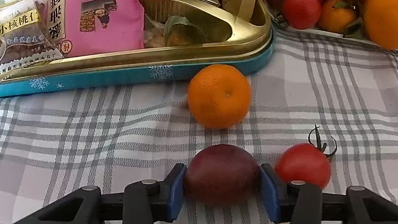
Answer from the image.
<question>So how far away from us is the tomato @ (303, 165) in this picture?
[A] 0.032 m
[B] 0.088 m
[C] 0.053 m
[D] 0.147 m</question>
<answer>D</answer>
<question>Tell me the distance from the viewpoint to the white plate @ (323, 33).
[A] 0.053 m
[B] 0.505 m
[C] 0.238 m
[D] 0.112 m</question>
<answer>C</answer>
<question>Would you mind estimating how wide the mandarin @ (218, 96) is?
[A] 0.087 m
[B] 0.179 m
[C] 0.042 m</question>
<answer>C</answer>
